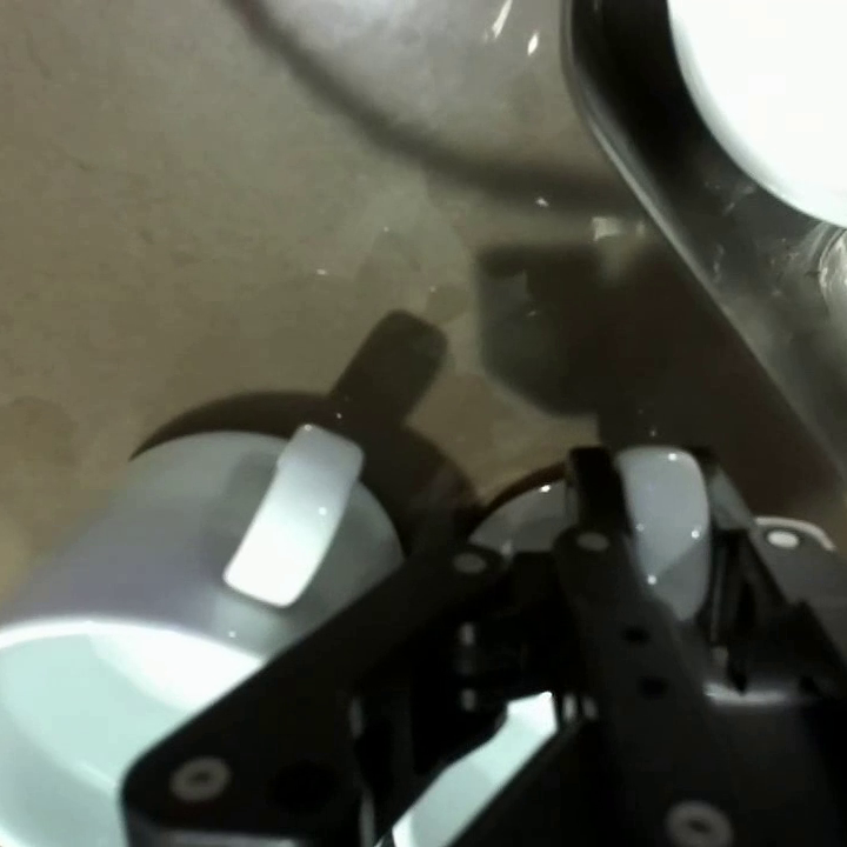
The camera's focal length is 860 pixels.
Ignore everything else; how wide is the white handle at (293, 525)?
~15 millimetres
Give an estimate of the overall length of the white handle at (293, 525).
~35 millimetres
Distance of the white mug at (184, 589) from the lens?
~156 millimetres
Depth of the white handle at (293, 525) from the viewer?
~158 millimetres
